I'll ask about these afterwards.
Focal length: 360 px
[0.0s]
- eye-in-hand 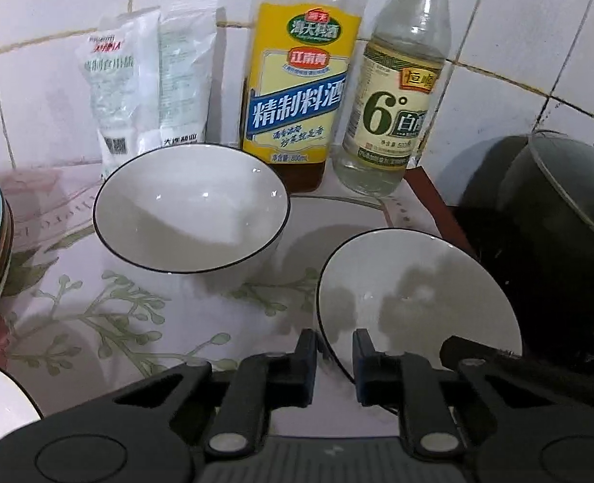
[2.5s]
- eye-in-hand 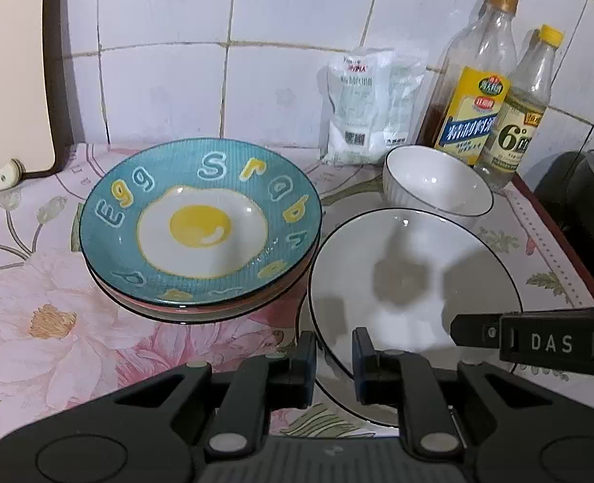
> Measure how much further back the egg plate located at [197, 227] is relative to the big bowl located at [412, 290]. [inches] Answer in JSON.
{"value_in": 3.3}
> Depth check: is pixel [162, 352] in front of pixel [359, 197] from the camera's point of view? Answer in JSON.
{"value": true}
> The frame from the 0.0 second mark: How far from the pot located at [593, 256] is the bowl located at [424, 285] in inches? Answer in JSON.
{"value_in": 5.2}
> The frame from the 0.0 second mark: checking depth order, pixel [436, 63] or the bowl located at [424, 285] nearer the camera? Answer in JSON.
{"value": "bowl located at [424, 285]"}
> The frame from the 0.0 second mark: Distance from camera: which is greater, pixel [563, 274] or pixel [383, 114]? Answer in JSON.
{"value": "pixel [383, 114]"}
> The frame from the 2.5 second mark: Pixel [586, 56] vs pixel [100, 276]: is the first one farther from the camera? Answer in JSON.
{"value": true}
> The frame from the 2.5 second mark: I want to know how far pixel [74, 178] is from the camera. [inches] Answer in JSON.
{"value_in": 13.9}
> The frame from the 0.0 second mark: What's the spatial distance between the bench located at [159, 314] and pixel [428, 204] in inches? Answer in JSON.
{"value_in": 10.3}
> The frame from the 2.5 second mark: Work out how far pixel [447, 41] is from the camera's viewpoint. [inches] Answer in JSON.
{"value_in": 14.2}
